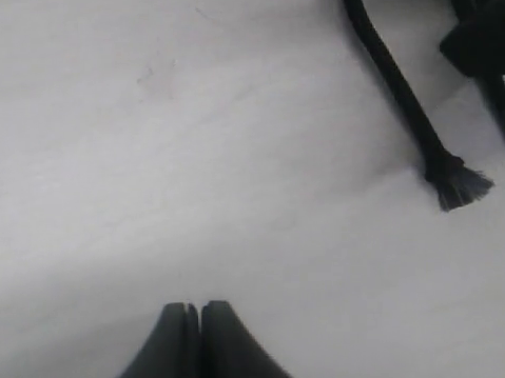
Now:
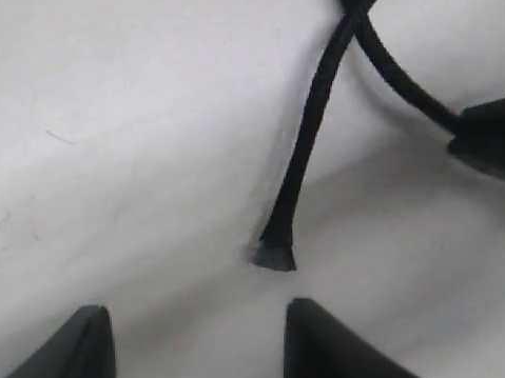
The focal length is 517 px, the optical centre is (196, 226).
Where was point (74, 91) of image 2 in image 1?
out of view
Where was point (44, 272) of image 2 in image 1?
[177, 130]
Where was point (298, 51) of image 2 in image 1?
out of view
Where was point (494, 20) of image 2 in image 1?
out of view
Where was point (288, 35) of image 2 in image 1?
out of view
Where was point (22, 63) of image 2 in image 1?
out of view
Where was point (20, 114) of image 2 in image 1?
out of view
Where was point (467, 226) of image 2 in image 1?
out of view
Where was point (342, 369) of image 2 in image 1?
on the gripper
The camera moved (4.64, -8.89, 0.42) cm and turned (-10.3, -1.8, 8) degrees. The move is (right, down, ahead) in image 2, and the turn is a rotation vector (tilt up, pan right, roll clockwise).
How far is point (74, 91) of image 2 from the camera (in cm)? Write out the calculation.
In image 1: out of view, so can't triangulate
Depth by eye ≈ 18.5 cm
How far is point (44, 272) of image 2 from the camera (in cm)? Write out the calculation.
In image 1: (177, 130)
Lens distortion: small
With the camera's turn undone = (177, 130) rotated by (10.3, 1.8, -8) degrees = (172, 33)
Shift in y = 33 − 272 = -239 px
Pixels from centre = 33 − 226 = -193 px
Depth = (focal length × move down − pixels from centre × move ahead) / shift = (517 × (-8.89) − (-193) × 0.42) / (-239) = (-4596.13 − (-81.06)) / (-239) = -4515.07 / (-239) = 18.9 cm
